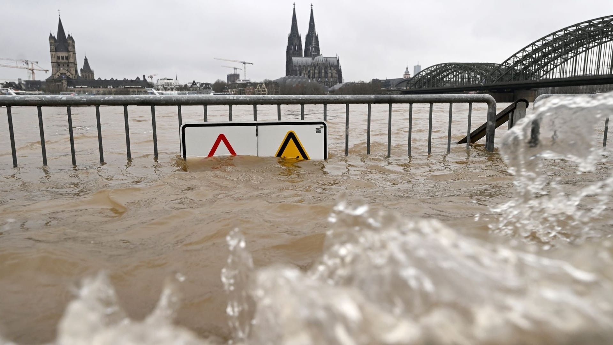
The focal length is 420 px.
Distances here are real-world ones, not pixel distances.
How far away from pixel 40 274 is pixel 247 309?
116 centimetres

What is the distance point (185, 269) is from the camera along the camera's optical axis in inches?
84.3

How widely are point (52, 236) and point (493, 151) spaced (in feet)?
19.4

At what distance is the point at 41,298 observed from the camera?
6.08ft

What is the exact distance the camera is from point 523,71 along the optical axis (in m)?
70.8

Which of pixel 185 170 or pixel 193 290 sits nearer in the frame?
pixel 193 290

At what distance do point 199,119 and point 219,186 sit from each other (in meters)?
16.1

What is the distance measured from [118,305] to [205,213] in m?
1.56

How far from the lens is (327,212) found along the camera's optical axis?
3.15 metres

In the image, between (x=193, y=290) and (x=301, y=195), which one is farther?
(x=301, y=195)

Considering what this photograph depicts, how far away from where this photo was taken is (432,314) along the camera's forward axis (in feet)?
3.34

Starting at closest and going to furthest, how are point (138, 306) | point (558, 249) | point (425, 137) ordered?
point (138, 306) → point (558, 249) → point (425, 137)

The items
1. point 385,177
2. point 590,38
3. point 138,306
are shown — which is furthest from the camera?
point 590,38

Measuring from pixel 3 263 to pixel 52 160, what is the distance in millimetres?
5006

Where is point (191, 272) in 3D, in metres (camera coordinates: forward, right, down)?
(2.11, -0.57, 0.49)

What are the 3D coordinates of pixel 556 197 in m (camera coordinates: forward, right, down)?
(3.67, 2.16, 0.21)

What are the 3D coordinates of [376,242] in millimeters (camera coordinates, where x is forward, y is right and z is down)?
(1334, 220, 221)

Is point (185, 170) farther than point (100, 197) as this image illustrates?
Yes

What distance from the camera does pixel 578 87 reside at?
5025cm

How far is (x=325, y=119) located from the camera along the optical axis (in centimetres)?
595

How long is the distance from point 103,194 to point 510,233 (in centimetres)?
336

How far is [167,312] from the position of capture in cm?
170

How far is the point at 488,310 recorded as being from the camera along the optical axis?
3.26 ft
